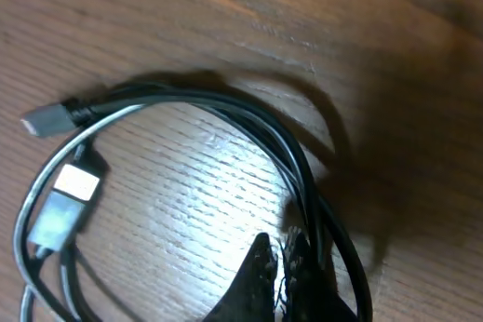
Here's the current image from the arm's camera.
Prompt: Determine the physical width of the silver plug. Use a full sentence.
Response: From the image, the width of the silver plug is estimated at 11 mm.

